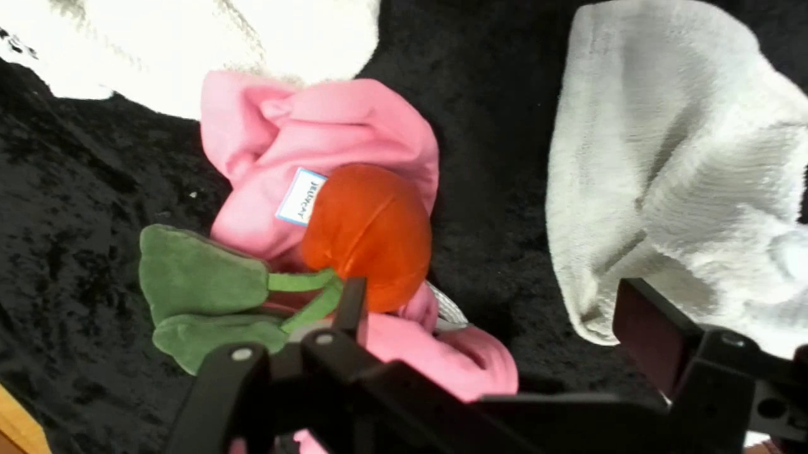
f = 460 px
Input: How much is the distance from the white cloth at (139, 48) to the white towel at (680, 149)? Round it.
Output: approx. 31 cm
Input: Would you say the plush at (368, 232) is wider than 4 cm?
Output: yep
Input: Which is farther away in this picture, the plush at (368, 232) or the white towel at (680, 149)?
Output: the white towel
